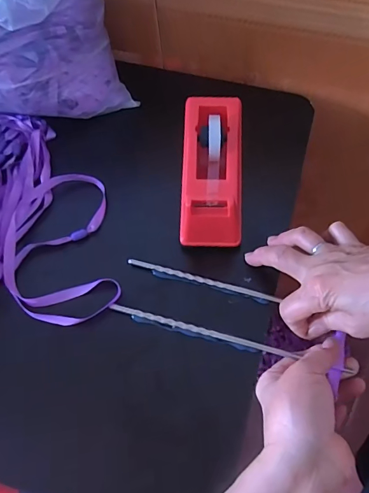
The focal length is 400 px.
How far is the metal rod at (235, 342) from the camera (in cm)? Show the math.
Opposite edges: (110, 307), (357, 373)
Real size ~ 22.8 cm
Apparent size = sqrt((357 - 110)**2 + (373 - 307)**2) = 256 px
Distance from the camera = focal length * real size / apparent size = 400 * 22.8 / 256 = 35.6 cm
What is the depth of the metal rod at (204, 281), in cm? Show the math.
Opposite edges: (127, 263), (281, 302)
Real size ~ 15.2 cm
Apparent size = sqrt((281 - 127)**2 + (302 - 263)**2) = 159 px
Distance from the camera = focal length * real size / apparent size = 400 * 15.2 / 159 = 38.2 cm
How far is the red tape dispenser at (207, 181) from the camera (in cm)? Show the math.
Opposite edges: (214, 96), (210, 246)
Real size ~ 15.2 cm
Apparent size = sqrt((214 - 210)**2 + (246 - 96)**2) = 150 px
Distance from the camera = focal length * real size / apparent size = 400 * 15.2 / 150 = 40.5 cm
